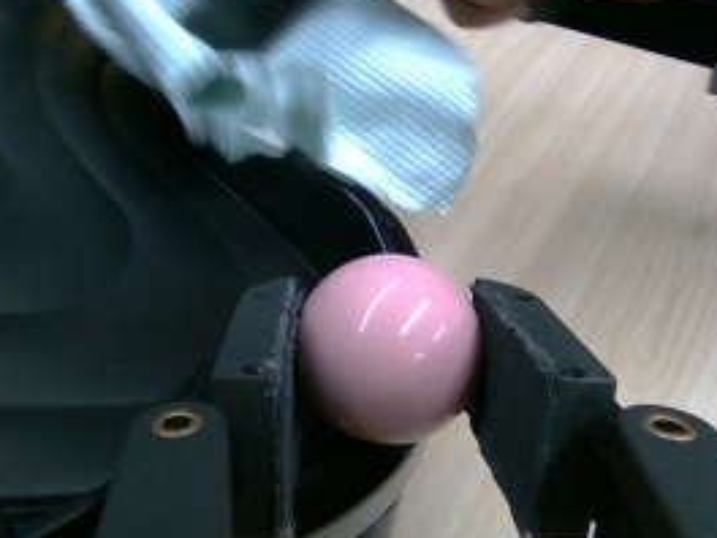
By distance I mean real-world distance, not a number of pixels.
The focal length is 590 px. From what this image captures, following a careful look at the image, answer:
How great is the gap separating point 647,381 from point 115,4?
251 mm

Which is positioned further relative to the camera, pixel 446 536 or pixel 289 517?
pixel 446 536

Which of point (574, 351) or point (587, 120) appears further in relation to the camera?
point (587, 120)

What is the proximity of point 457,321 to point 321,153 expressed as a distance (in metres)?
0.117

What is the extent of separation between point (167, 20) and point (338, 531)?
16.2 centimetres

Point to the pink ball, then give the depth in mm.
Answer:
(389,349), 86 mm

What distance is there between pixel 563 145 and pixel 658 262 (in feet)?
0.341

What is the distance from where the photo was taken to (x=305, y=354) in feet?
0.298

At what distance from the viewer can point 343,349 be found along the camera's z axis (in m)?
0.088

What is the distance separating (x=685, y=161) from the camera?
14.54 inches

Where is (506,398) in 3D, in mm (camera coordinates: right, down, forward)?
(21, 19, 85)

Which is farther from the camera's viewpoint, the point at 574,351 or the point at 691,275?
the point at 691,275

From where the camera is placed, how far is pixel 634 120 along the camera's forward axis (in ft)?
1.309

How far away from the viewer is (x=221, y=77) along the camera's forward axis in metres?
0.187

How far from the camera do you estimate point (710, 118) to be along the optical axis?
406 millimetres

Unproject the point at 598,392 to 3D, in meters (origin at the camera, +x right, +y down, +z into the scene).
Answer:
(0.029, 0.015, 0.071)

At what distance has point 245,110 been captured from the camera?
19.2 cm

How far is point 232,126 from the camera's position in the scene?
19.3 centimetres
